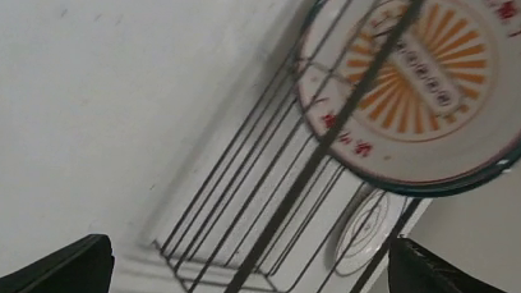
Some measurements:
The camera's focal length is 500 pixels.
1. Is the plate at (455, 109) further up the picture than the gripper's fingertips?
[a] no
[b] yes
b
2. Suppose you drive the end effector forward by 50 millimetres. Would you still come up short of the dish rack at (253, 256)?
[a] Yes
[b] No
a
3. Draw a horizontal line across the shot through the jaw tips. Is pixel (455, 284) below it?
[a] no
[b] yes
b
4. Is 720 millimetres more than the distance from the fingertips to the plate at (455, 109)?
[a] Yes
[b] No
a
